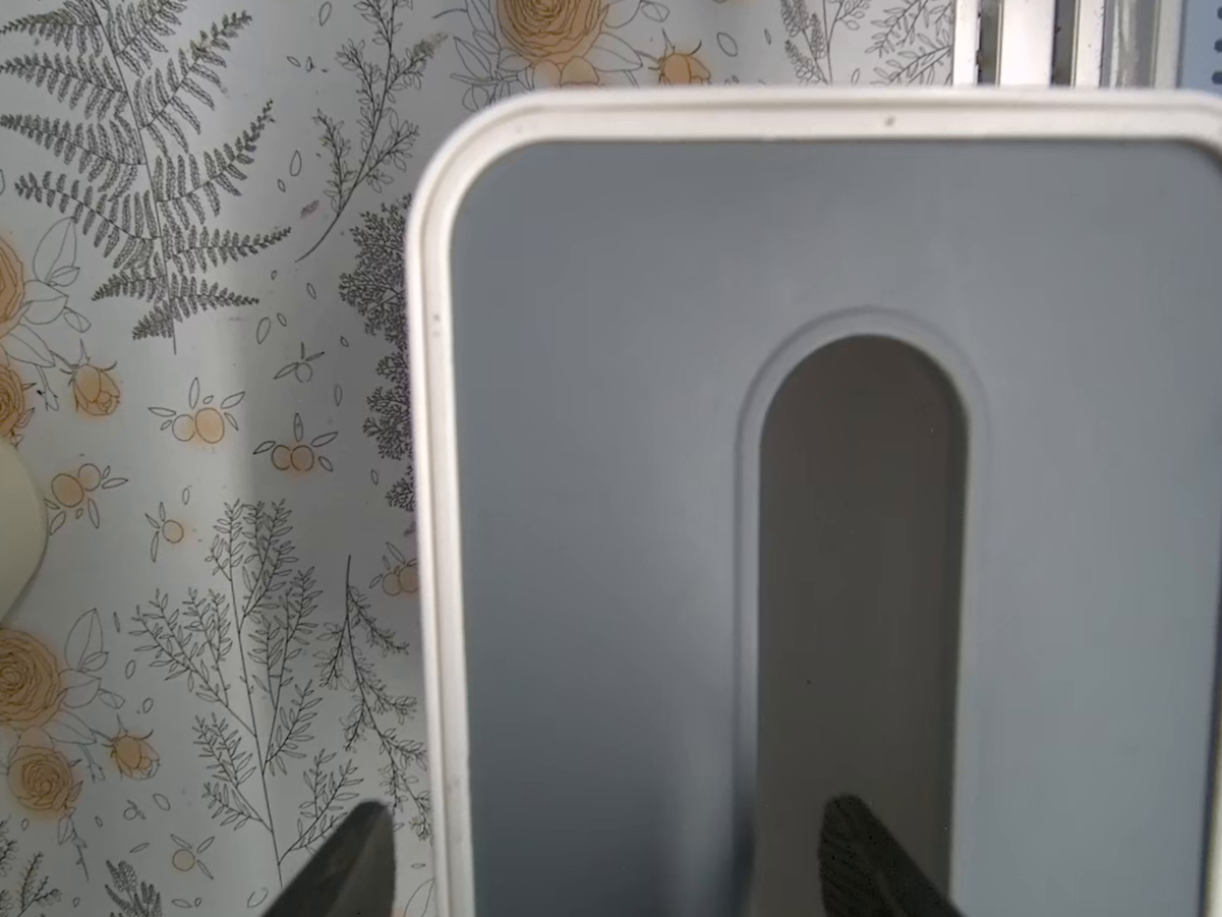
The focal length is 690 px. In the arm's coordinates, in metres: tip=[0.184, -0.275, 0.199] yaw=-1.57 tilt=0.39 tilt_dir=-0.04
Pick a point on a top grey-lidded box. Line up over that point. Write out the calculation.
Top grey-lidded box: pixel (652, 243)
Spot straight below the gripper: (597, 808)
Gap right in the picture ≈ 0.007 m
Gap up in the picture ≈ 0.075 m
Picture right, in the arm's axes = (cos(yaw), sin(yaw)) = (cos(-1.57), sin(-1.57)) = (0.001, -1.000)
Picture up, in the arm's axes = (-sin(yaw), cos(yaw)) = (1.000, 0.001)
Move = gap right × picture right + gap up × picture up = 0.007 × (0.001, -1.000) + 0.075 × (1.000, 0.001) = (0.075, -0.007) m
New position = tip + move = (0.184, -0.275) + (0.075, -0.007) = (0.259, -0.282) m
Length of the move = √(0.075² + (-0.007)²) = 0.075 m
Already lined up (within 0.02 m)? 0.075 ≥ 0.02, so no
